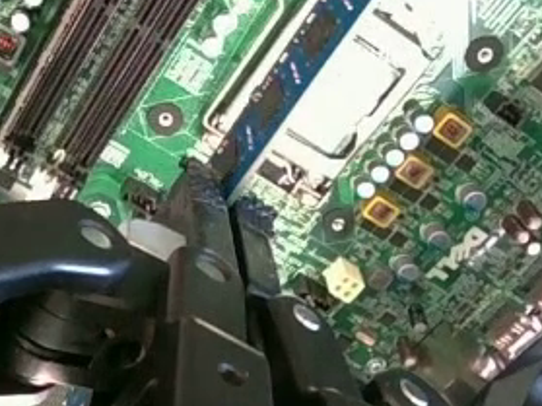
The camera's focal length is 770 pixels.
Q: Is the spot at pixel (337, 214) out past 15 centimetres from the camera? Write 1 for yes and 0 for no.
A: 1
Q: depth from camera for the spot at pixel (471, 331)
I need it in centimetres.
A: 31.9 centimetres
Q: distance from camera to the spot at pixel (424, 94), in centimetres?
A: 26.9 centimetres
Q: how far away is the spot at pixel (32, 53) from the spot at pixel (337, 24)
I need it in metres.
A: 0.114 metres
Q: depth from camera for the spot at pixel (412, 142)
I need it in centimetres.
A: 26.9 centimetres
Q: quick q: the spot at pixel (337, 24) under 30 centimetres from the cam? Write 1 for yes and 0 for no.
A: 1
